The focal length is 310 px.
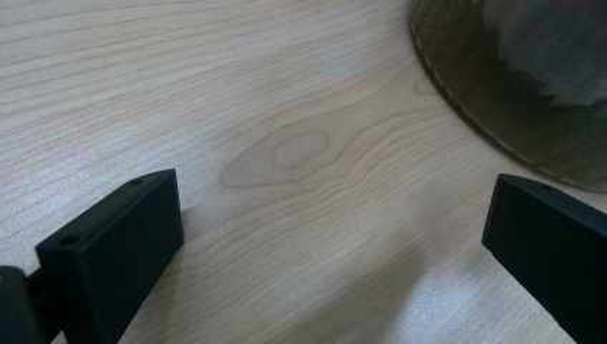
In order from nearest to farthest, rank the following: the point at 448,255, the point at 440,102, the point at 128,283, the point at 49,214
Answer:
the point at 128,283, the point at 49,214, the point at 448,255, the point at 440,102

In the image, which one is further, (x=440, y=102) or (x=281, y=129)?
(x=440, y=102)

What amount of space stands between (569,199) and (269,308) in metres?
0.082

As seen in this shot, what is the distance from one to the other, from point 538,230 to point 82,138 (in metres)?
0.134

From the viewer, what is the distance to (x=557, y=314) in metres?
0.069

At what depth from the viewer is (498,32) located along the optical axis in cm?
11.8

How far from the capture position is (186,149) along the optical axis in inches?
4.23

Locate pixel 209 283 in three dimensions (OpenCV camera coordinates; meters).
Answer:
(-0.028, 0.033, 0.092)

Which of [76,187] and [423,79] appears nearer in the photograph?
[76,187]

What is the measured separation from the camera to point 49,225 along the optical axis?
0.292 feet

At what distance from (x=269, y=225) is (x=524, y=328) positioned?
9.4 centimetres

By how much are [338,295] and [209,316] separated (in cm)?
3.9

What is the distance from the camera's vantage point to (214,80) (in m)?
0.122

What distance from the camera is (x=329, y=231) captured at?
0.106 metres

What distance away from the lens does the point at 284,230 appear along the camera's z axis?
103 mm

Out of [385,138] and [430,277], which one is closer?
[430,277]

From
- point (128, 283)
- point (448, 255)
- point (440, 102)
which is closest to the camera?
point (128, 283)

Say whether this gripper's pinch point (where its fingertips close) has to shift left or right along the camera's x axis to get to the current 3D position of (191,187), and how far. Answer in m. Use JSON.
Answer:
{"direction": "left", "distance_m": 0.047}

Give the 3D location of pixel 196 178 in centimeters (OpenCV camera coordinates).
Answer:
(-3.6, 0.2, 10.4)

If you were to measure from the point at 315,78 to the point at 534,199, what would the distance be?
0.091 m

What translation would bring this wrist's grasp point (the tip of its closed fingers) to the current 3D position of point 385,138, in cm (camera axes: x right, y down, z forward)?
(2.4, -2.1, 1.4)

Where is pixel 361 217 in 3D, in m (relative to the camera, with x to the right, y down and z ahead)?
(0.021, 0.016, 0.111)

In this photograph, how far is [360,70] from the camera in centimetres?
14.1

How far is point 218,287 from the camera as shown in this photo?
3.60 inches

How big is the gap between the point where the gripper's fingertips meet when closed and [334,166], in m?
0.010

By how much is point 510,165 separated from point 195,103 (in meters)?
0.135

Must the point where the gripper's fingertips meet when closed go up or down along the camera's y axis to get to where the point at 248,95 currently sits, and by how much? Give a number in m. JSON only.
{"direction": "up", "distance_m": 0.038}
